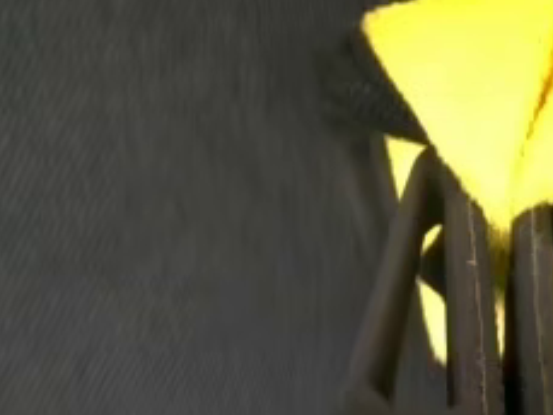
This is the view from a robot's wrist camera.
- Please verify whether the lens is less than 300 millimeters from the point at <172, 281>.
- yep
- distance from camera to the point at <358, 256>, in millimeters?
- 183 millimeters
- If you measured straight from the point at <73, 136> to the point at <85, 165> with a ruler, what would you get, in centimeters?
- 0.7 centimeters
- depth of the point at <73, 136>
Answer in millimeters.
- 187 millimeters
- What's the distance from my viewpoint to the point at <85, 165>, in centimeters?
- 18.8 centimeters
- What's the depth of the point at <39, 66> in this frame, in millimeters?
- 184 millimeters
